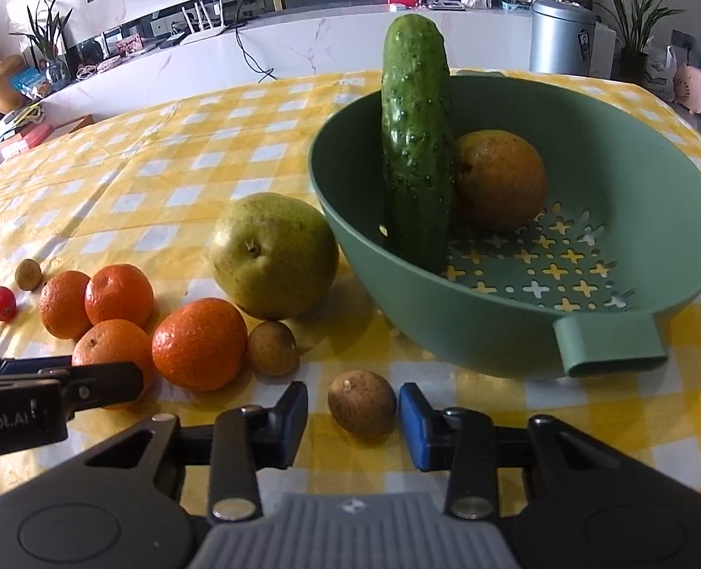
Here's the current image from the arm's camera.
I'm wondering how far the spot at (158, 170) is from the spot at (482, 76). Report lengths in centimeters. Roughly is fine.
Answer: 30 centimetres.
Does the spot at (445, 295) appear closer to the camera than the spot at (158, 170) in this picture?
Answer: Yes.
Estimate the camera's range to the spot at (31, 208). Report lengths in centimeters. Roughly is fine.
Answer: 37 centimetres.
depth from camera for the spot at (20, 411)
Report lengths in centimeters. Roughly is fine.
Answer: 8 centimetres.
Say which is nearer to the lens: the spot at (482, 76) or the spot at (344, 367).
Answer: The spot at (344, 367).
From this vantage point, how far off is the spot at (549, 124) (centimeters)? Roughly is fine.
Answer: 22 centimetres.
